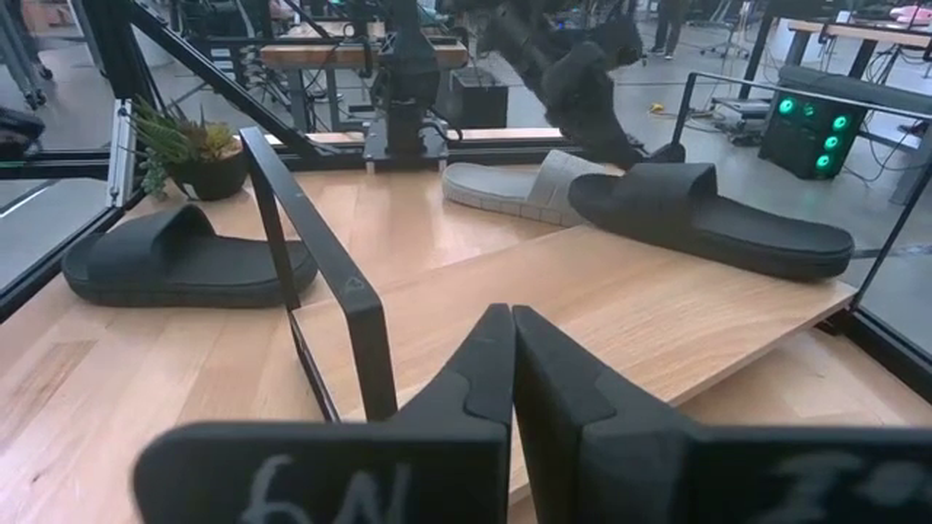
Prompt: Sweeping left in the camera image, does the gripper travel away from or toward the black slide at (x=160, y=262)?
[1] away from [2] toward
Response: [2]

Prompt: Seen from the wrist camera, if the black slide were carried over to a box held by the gripper, which way would the black slide move, right or left?
[1] left [2] right
Response: [2]

